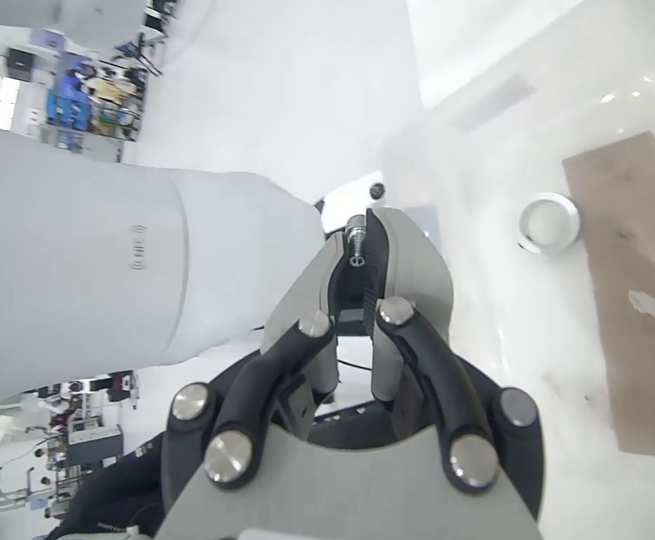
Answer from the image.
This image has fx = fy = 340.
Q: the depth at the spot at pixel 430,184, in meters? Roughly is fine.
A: Maybe 0.32 m.
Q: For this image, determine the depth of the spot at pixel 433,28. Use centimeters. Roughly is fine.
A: 32 cm, roughly.
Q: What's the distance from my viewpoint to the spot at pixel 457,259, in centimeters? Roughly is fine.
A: Estimated at 31 cm.
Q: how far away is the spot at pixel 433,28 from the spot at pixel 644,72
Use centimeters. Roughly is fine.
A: Close to 21 cm.
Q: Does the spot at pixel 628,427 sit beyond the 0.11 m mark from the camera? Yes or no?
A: Yes.
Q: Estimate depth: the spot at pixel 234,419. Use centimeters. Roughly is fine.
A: The spot at pixel 234,419 sits about 7 cm away.
